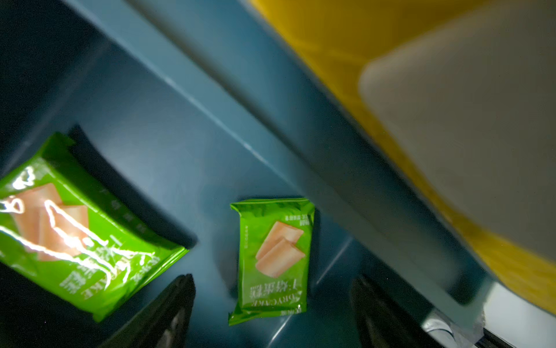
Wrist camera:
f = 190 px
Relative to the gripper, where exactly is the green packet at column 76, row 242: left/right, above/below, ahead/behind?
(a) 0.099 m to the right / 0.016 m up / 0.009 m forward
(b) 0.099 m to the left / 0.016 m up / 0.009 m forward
(b)
